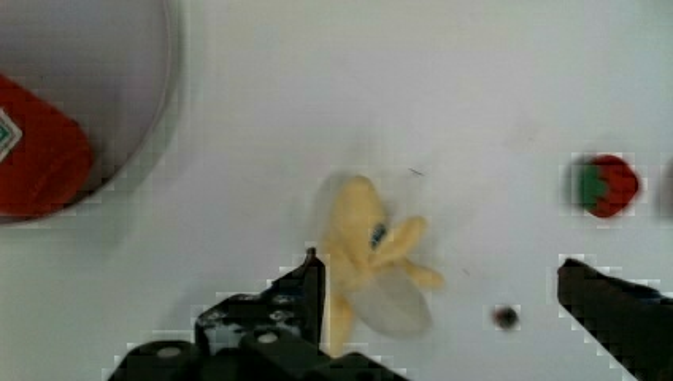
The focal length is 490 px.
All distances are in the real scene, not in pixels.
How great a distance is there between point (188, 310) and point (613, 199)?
0.944 feet

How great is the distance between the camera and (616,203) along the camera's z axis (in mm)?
314

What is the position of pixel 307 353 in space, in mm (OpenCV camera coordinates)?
(-7, 33, 97)

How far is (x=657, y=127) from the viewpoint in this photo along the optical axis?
327 millimetres

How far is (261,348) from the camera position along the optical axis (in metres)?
0.098

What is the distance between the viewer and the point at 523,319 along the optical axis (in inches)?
12.44

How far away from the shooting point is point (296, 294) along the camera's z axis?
128mm

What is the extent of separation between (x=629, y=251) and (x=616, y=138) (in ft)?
0.244

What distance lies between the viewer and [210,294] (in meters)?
0.328

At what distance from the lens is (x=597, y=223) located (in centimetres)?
32.1

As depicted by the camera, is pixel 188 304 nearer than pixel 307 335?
No

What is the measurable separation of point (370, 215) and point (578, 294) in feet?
0.563

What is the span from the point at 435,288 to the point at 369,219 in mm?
64

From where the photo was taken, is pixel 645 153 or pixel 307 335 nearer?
pixel 307 335

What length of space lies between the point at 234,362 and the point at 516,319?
25.9 centimetres

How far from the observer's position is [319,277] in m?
0.144

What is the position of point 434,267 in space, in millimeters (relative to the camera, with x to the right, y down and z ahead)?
(60, 55, 322)

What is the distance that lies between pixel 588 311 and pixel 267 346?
0.335ft

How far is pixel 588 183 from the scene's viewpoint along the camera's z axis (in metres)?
0.322

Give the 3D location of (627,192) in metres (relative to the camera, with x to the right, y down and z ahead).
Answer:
(0.182, 0.005, 0.314)

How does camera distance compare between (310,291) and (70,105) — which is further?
(70,105)
